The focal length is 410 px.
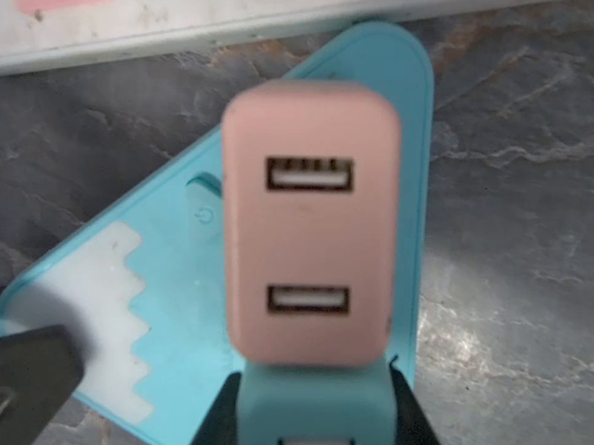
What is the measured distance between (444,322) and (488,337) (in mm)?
15

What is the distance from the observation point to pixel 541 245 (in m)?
0.130

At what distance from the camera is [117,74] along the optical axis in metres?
0.142

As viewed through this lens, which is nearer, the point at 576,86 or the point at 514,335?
the point at 576,86

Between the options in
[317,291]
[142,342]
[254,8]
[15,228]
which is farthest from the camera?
[15,228]

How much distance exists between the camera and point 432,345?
148 millimetres

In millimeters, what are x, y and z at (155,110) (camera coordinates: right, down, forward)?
(-49, -37, 143)

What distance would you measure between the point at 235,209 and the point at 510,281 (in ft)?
0.357

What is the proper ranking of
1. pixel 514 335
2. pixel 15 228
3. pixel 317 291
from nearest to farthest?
pixel 317 291 < pixel 514 335 < pixel 15 228

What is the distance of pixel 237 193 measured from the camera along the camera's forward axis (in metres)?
0.062

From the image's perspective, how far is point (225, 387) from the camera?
3.75 inches

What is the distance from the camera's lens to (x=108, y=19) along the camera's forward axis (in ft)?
0.350

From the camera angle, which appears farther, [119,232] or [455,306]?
[455,306]

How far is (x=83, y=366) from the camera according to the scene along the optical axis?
0.429ft

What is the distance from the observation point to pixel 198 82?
5.38 inches

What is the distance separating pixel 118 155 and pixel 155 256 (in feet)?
0.192

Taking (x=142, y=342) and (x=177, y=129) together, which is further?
(x=177, y=129)

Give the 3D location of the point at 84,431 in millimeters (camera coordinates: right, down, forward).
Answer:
(-93, 84, 198)

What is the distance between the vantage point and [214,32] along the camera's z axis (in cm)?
10.4

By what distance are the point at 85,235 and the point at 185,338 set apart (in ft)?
0.122

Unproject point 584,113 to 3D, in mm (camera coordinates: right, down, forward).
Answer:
(84, -30, 116)

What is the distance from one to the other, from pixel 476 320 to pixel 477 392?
26 millimetres

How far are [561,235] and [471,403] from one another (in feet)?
0.206
